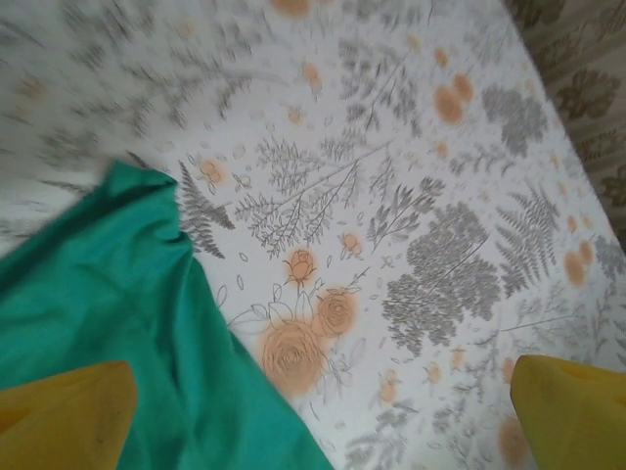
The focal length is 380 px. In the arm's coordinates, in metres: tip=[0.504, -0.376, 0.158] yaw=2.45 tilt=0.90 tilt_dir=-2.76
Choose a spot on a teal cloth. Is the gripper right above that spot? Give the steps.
Teal cloth: at (108, 286)
Spot straight below the gripper: (201, 367)
Gap right in the picture ≈ -0.047 m
Gap up in the picture ≈ 0.038 m
Picture right, in the arm's axes = (cos(yaw), sin(yaw)) = (cos(2.45), sin(2.45)) = (-0.770, 0.638)
Picture up, in the arm's axes = (-sin(yaw), cos(yaw)) = (-0.638, -0.770)
Move = gap right × picture right + gap up × picture up = -0.047 × (-0.770, 0.638) + 0.038 × (-0.638, -0.770) = (0.012, -0.059) m
Goal = tip + move = (0.504, -0.376) + (0.012, -0.059) = (0.516, -0.435) m
Distance to move = √(0.012² + (-0.059)²) = 0.060 m
Lined up (within 0.02 m)? 0.060 ≥ 0.02, so no
